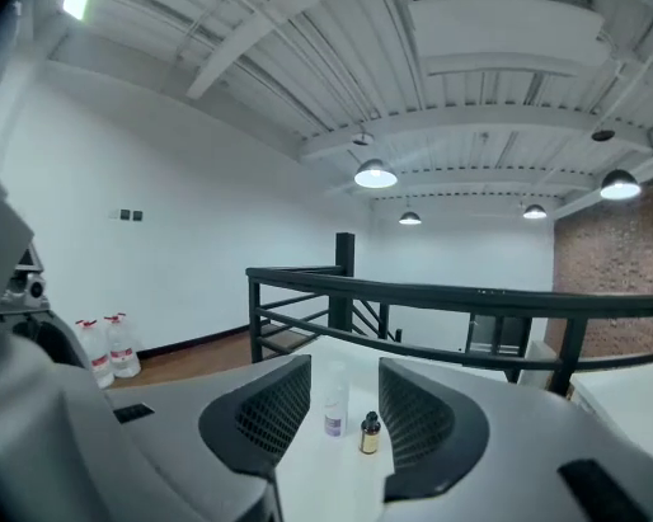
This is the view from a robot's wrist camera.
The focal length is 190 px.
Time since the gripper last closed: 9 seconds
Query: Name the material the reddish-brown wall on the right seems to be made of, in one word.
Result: Brick
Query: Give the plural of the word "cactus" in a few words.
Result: Cacti or cactuses
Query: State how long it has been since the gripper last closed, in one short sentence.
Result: It has been 9 seconds since the gripper last closed.
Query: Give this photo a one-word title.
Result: Workspace
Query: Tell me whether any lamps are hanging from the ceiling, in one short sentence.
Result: Yes, several lamps hang from the ceiling.
Query: how far away is the small dark bottle located at <369, 435> from the camera in this shot
Use a full sentence.
Result: The camera is 0.21 m from the small dark bottle located at <369, 435>.
